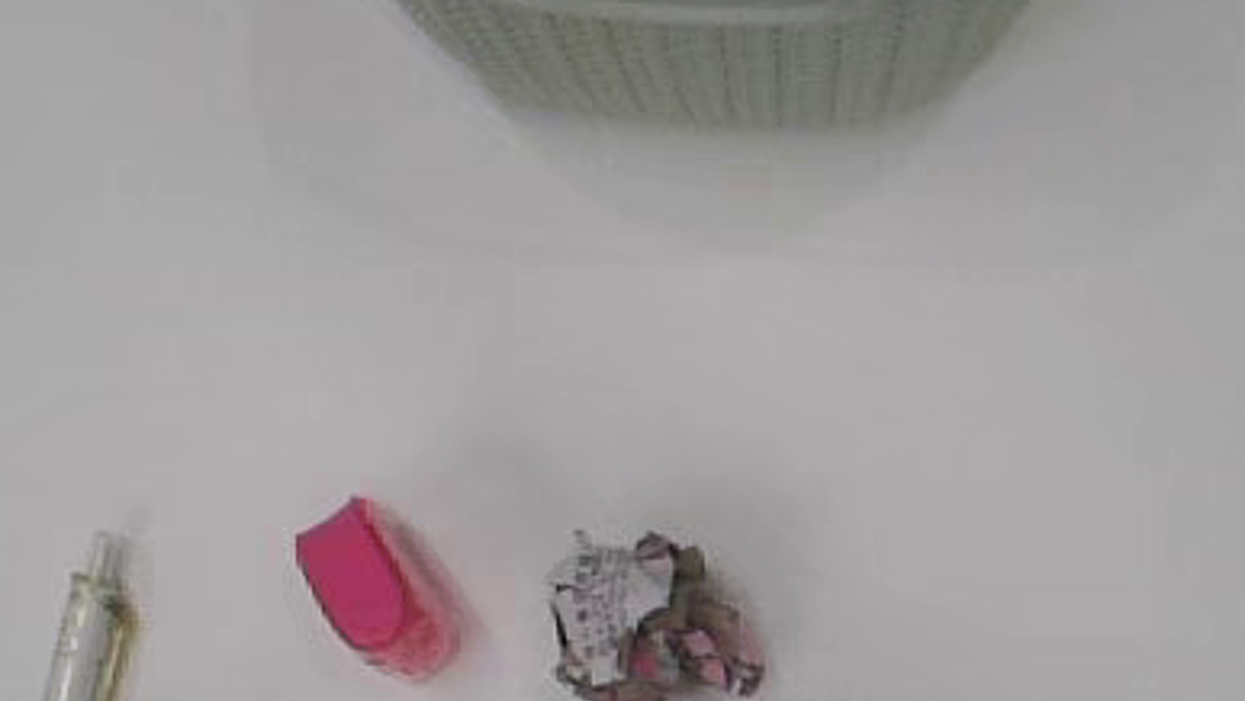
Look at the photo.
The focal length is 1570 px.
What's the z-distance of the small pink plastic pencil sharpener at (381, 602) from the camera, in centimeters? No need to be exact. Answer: 32 cm
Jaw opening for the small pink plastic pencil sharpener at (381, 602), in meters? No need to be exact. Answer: 0.02 m
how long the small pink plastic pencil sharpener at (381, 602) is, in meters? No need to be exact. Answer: 0.04 m
